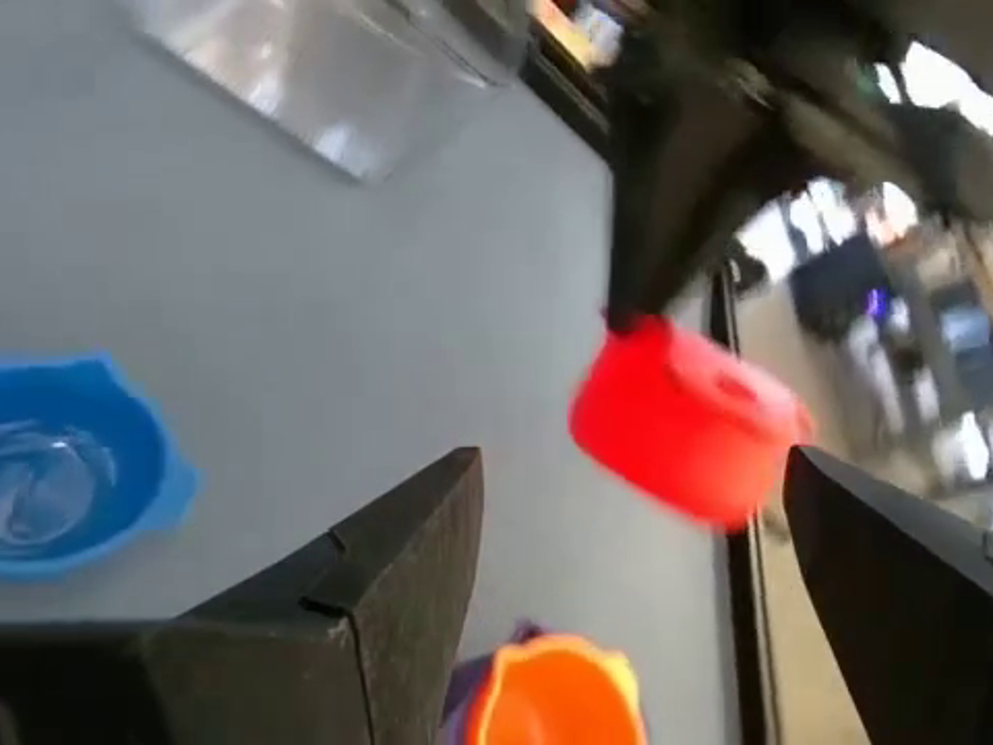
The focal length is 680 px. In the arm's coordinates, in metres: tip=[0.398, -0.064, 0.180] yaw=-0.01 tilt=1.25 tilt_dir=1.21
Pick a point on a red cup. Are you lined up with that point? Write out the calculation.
Red cup: pixel (685, 423)
Going straight down, the gripper lands at: (196, 717)
Offset right in the image ≈ 0.043 m
Offset up in the image ≈ 0.049 m
Image right, in the arm's axes = (cos(yaw), sin(yaw)) = (cos(-0.01), sin(-0.01)) = (1.000, -0.010)
Image up, in the arm's axes = (-sin(yaw), cos(yaw)) = (0.010, 1.000)
Move = offset right × image right + offset up × image up = 0.043 × (1.000, -0.010) + 0.049 × (0.010, 1.000) = (0.043, 0.049) m
New position = tip + move = (0.398, -0.064) + (0.043, 0.049) = (0.441, -0.015) m
Length of the move = √(0.043² + 0.049²) = 0.065 m
Lined up (within 0.02 m)? 0.065 ≥ 0.02, so no
